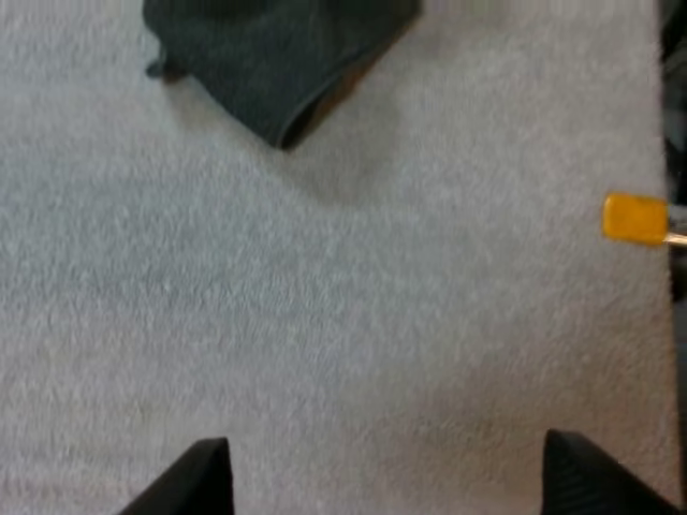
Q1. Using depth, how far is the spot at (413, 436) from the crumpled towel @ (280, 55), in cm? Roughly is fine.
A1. ~22 centimetres

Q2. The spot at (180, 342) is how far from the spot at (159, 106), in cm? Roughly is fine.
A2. Estimated: 14 centimetres.

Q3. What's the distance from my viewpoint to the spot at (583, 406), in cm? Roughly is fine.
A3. About 35 centimetres.

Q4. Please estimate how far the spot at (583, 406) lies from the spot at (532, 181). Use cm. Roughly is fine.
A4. Looks like 13 centimetres.

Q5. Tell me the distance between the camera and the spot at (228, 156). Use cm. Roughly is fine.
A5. Roughly 38 centimetres from the viewpoint.

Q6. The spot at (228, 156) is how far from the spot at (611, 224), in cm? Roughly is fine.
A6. 22 centimetres or so.

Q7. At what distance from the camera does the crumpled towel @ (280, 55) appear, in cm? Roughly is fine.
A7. That's 37 centimetres.

